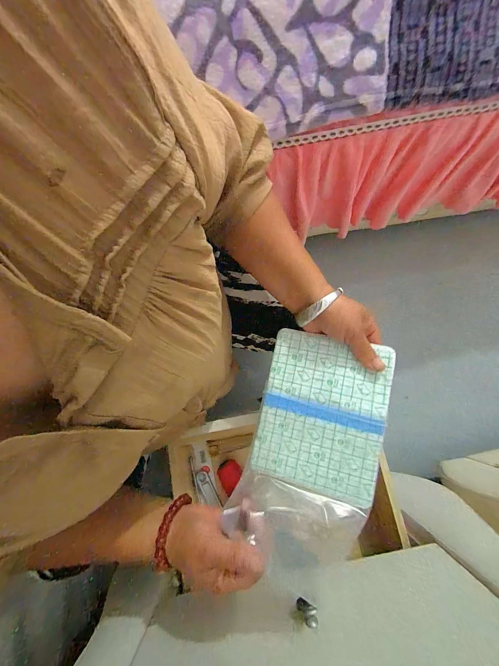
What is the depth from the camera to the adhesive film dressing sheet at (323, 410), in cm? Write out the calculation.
Edges: (335, 342), (310, 492)
Real size across the view ≈ 17.0 cm
Size in pixels = √((335 − 310)² + (492 − 342)²) = 152 px
Focal length ≈ 260 px
Distance = focal length × real size ÷ size in pixels = 260 × 17.0 ÷ 152 = 29.1 cm
